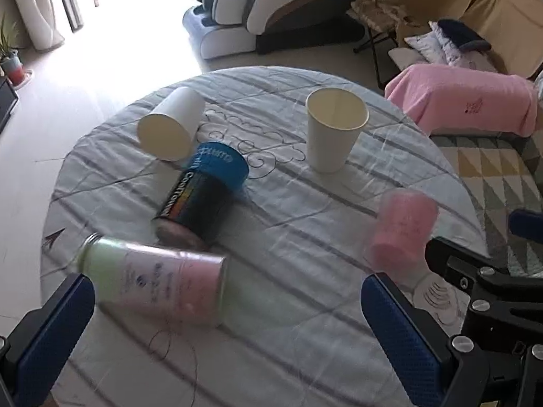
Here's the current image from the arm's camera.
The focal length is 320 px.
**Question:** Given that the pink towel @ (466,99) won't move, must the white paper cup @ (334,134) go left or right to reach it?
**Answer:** right

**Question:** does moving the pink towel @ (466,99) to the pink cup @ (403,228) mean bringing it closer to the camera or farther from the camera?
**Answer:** closer

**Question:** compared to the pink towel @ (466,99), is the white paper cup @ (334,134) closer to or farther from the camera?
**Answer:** closer

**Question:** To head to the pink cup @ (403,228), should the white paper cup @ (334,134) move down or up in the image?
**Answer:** down

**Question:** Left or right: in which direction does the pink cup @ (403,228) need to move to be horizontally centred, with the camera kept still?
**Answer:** left

